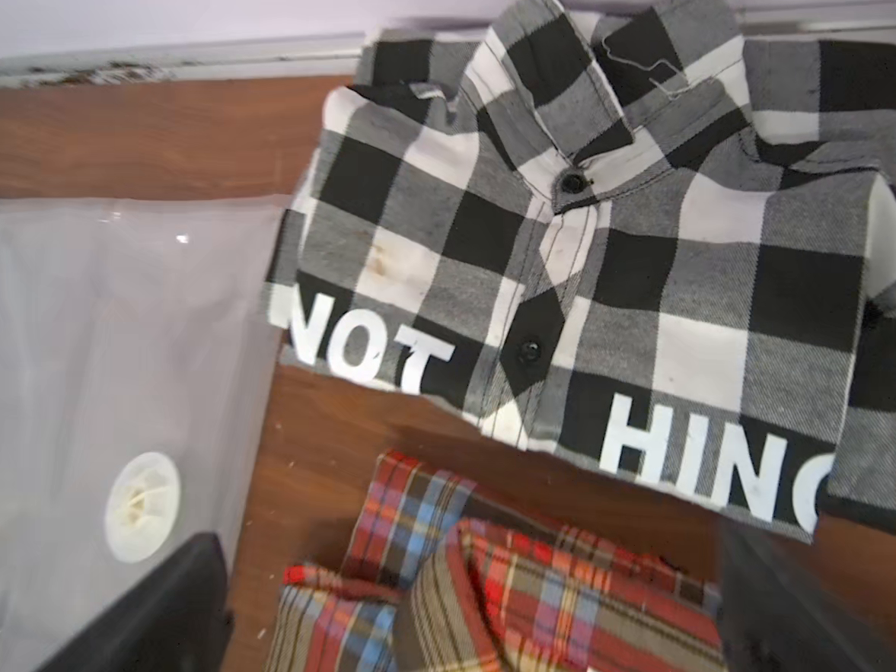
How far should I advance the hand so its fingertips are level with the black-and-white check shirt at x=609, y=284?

6.7 inches

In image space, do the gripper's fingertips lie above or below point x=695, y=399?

below

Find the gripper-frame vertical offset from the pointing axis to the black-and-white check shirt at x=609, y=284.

down: 1.5 inches

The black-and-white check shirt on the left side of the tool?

no

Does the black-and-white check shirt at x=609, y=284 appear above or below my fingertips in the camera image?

above

